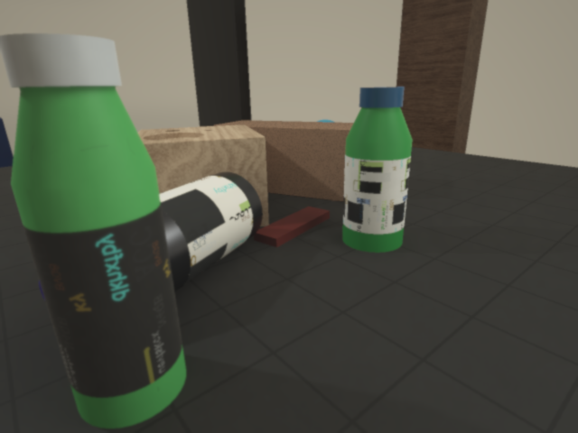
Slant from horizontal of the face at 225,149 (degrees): 90°
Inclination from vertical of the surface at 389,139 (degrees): 23°
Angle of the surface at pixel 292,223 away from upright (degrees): 90°
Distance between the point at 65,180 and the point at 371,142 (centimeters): 18.8 centimeters
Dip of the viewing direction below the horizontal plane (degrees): 20°
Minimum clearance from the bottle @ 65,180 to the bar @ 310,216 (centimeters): 12.5 centimeters
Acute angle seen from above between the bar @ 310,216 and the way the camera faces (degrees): 38°
